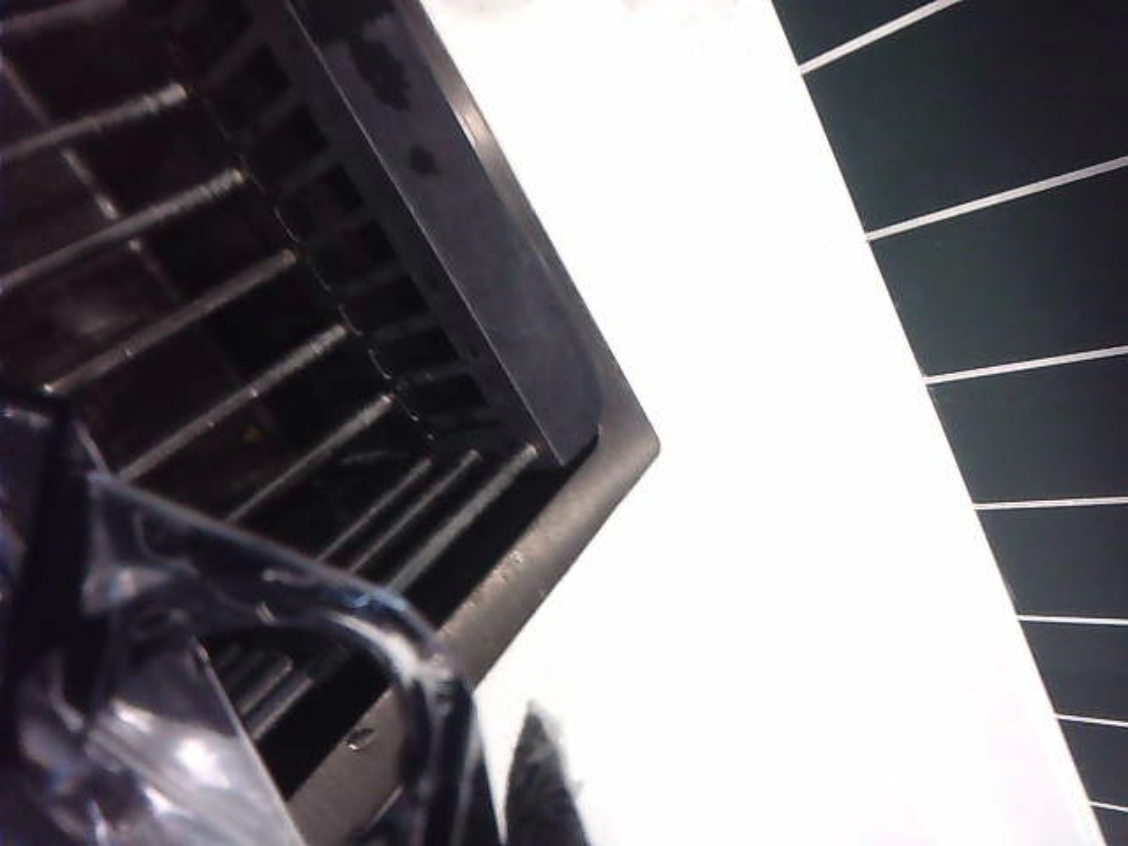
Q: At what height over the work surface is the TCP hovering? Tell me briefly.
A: The tips are 13.3 cm up.
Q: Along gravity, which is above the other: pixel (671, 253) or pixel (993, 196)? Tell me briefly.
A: It's pixel (993, 196).
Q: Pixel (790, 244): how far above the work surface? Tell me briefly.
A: Its height is 3.1 cm.
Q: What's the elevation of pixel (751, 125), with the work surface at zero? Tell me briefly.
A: Its height is 3.6 cm.
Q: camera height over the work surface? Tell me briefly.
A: The camera is at 21.1 cm.
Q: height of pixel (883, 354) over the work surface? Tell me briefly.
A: Its height is 5.0 cm.
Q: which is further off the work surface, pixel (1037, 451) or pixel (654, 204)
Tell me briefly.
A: Pixel (1037, 451) is higher.
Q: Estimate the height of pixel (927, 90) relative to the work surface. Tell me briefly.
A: Its height is 10.0 cm.
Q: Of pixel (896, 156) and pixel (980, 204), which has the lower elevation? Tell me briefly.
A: It's pixel (896, 156).
